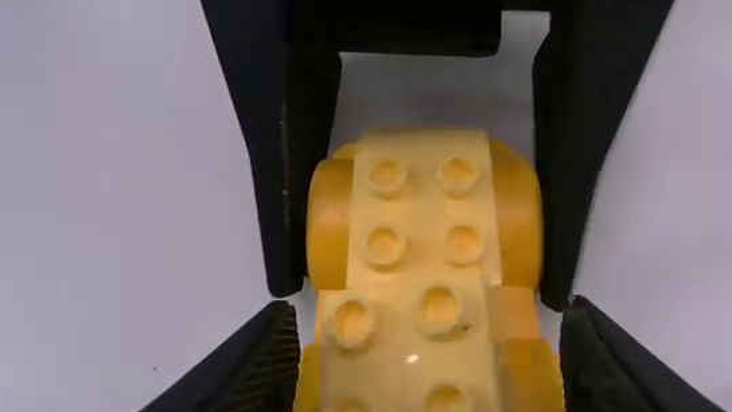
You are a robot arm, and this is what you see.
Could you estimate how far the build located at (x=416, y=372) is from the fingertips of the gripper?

0.3 inches.

